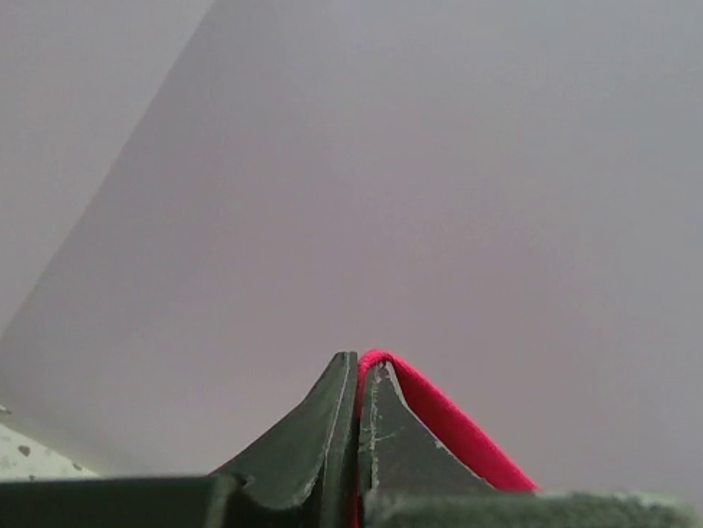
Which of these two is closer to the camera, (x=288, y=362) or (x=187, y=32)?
(x=187, y=32)

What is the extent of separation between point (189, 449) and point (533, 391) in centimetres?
54.2

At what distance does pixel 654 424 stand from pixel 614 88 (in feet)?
1.736

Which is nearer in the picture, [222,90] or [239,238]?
[222,90]

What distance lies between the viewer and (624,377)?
83.5 centimetres

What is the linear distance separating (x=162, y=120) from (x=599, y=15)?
1.885ft

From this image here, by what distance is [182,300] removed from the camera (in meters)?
0.819

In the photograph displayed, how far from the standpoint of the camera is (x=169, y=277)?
0.809 m

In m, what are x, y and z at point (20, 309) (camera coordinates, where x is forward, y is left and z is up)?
(0.826, 0.468, -0.065)

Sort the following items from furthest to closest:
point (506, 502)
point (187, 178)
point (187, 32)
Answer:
point (187, 178) > point (187, 32) > point (506, 502)

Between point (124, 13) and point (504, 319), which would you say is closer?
point (124, 13)

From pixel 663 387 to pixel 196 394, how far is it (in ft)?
2.365

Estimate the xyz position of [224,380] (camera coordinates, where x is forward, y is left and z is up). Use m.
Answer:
(0.853, 0.190, -0.174)

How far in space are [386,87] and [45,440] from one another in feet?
2.333

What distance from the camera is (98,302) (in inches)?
32.36

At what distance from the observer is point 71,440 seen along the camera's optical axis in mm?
874

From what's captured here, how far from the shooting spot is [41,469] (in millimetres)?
810

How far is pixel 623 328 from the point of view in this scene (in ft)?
2.660

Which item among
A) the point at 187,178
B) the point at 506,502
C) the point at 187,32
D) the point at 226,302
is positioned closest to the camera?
the point at 506,502

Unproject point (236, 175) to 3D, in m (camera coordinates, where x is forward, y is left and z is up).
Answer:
(0.765, 0.152, 0.118)

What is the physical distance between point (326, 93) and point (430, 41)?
147mm

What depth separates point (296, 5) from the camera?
0.701m

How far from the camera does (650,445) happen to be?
0.870 m
